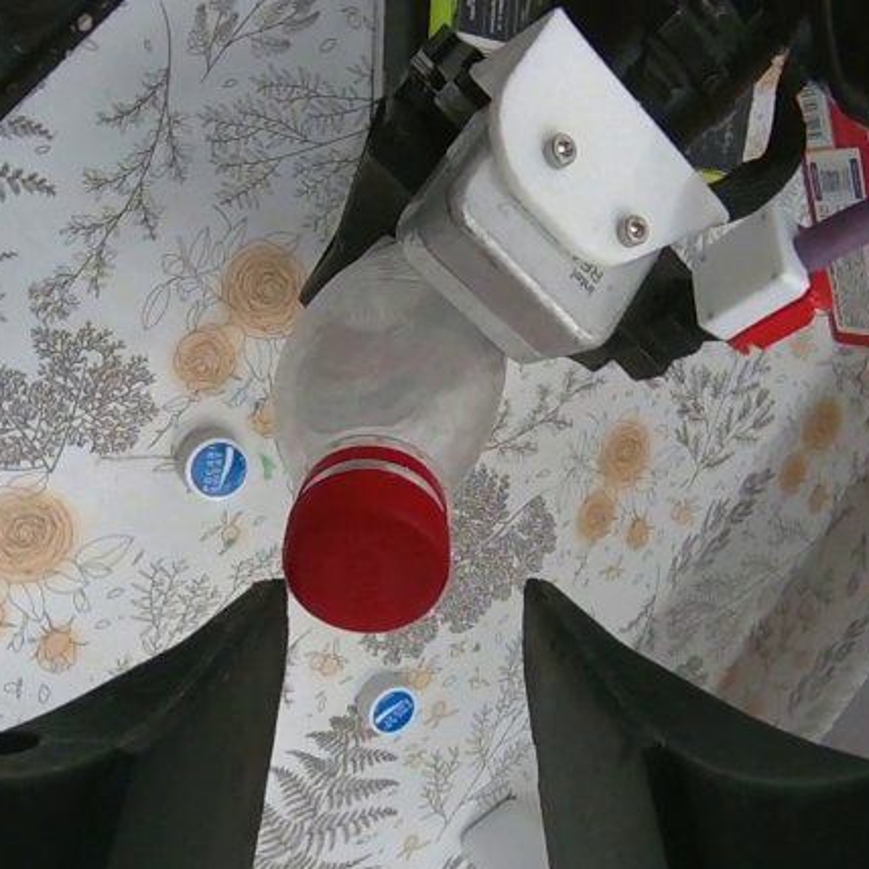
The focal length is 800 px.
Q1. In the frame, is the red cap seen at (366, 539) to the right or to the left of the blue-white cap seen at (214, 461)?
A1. Right

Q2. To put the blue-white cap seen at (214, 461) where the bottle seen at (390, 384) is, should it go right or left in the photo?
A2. Right

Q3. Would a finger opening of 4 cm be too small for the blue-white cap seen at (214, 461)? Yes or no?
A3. No

